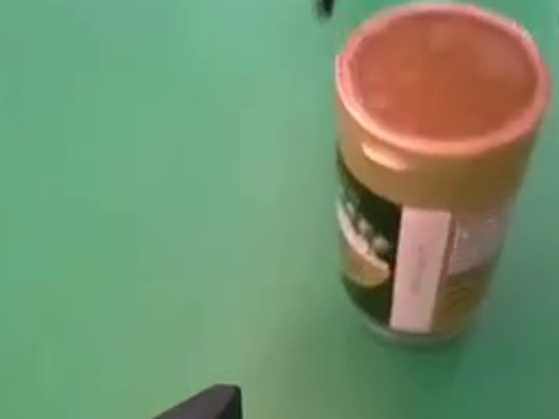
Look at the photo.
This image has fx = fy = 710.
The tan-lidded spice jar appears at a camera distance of 18.9 centimetres.
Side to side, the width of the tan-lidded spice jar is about 5.4 centimetres.
